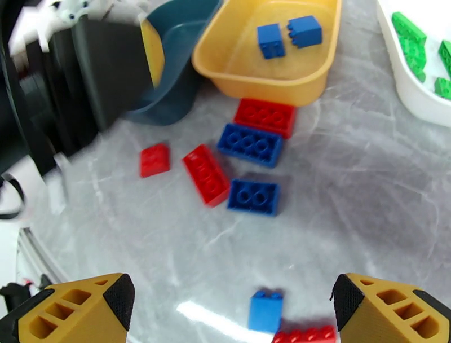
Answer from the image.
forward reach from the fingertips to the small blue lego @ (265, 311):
2.3 in
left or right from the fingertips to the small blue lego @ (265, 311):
right
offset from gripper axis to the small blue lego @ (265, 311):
1.2 in to the right, then 4.9 in down
